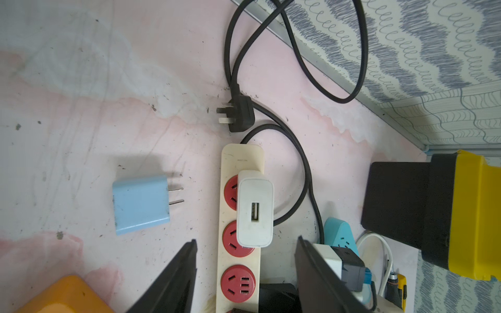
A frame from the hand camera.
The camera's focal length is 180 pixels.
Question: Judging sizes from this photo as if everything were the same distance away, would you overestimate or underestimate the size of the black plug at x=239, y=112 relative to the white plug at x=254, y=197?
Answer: Underestimate.

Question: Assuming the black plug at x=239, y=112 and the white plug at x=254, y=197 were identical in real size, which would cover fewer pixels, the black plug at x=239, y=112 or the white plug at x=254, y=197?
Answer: The black plug.

